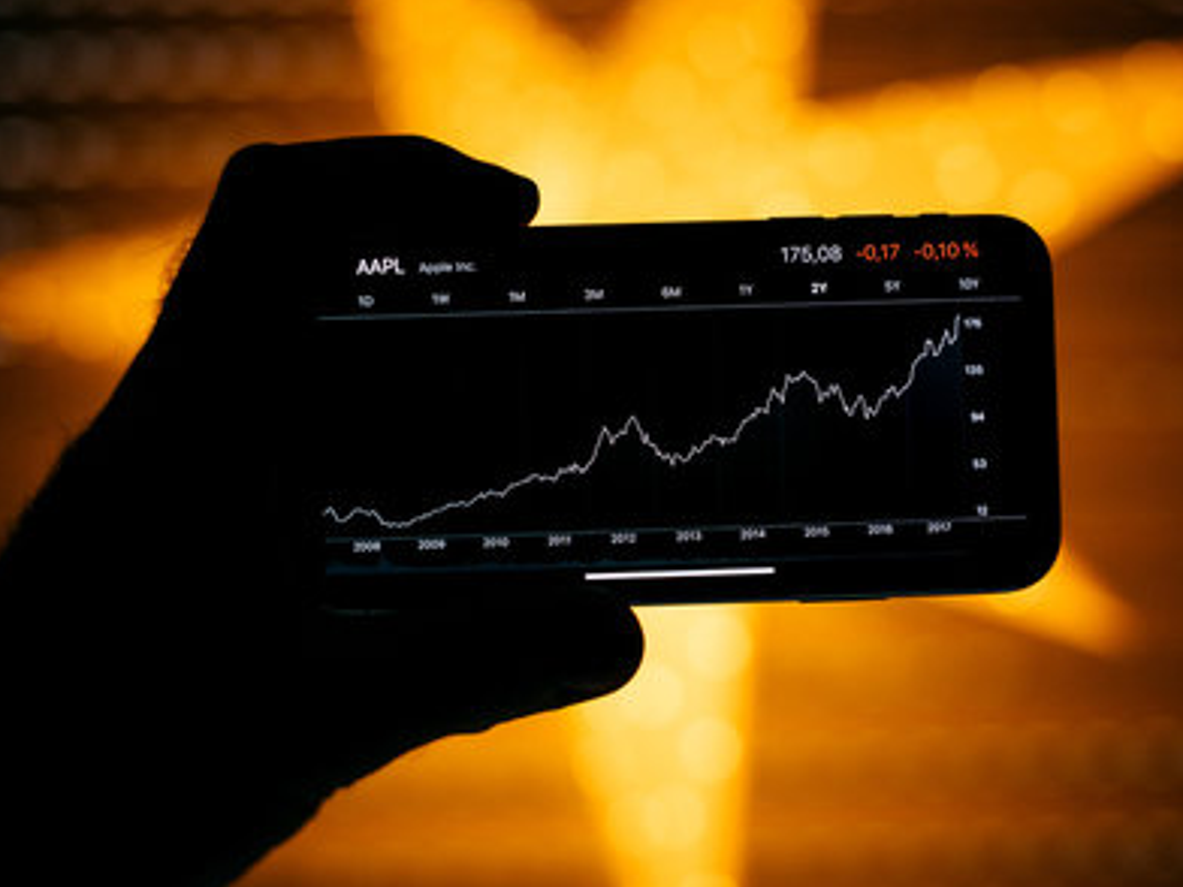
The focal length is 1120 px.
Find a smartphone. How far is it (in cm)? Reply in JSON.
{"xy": [689, 414], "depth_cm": 21.2}
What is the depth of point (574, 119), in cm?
28.6
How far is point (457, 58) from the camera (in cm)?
28.8
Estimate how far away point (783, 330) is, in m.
0.213
